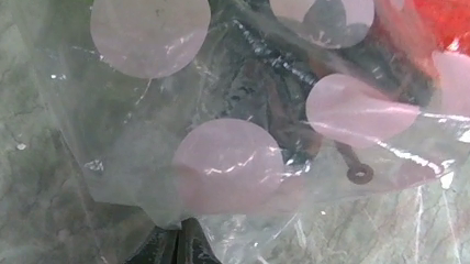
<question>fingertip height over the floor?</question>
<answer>23mm</answer>
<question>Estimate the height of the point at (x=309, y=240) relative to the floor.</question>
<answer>0mm</answer>
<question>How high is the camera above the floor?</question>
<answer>164mm</answer>
